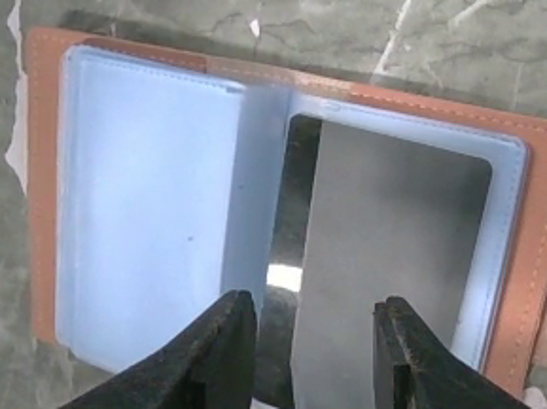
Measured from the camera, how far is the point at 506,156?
0.177 meters

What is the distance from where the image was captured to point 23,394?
0.279 m

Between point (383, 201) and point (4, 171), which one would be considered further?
point (4, 171)

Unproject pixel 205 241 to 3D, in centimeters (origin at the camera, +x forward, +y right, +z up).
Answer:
(21.1, -1.9, -1.0)

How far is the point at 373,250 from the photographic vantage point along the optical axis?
0.200 m

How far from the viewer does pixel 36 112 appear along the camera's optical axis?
0.233 m

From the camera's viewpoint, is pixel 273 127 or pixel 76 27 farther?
pixel 76 27

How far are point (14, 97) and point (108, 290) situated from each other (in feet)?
0.237

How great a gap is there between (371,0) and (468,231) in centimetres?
6.3

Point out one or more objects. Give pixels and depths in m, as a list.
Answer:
- dark grey card (385, 262): 0.199 m

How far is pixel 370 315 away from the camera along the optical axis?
20.3 centimetres

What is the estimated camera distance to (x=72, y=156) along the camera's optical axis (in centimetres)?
22.3

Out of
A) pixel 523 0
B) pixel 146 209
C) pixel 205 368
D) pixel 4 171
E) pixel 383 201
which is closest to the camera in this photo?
pixel 205 368

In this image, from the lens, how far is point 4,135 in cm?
25.5

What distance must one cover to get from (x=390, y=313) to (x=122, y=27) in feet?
0.446

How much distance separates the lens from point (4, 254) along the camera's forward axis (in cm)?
26.7

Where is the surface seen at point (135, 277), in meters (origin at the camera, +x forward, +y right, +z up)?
(0.224, -0.040, -0.022)
